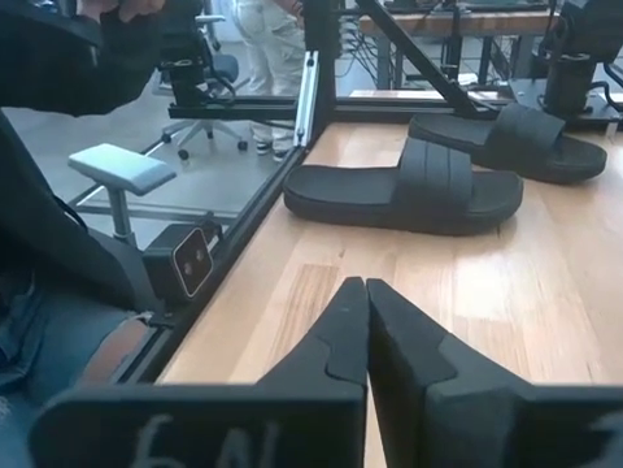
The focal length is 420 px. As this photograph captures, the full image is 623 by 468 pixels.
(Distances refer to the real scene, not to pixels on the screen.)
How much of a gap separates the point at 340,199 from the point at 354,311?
0.333m

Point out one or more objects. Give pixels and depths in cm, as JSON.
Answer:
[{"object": "black slides", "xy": [406, 185], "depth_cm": 38.0}]

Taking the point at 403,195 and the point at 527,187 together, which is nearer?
the point at 403,195

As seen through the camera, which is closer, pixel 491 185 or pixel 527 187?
pixel 491 185

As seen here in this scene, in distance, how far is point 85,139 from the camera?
121.92 inches

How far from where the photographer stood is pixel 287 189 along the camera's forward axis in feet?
1.422

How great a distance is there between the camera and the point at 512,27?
5.298 ft

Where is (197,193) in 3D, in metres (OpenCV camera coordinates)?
(-0.627, -0.229, 2.364)

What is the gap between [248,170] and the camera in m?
2.543

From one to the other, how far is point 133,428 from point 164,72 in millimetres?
786

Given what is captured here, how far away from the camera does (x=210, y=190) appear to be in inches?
93.13

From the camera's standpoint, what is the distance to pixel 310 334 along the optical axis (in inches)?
2.89

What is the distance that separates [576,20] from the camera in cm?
50.6

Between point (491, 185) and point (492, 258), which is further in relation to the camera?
point (491, 185)

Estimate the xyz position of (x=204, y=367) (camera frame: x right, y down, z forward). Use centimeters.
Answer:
(-7.4, 9.2, 29.4)

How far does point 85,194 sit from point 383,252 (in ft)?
7.890

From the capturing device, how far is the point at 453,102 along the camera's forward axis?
62.0 cm

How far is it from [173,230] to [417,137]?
36.1 centimetres
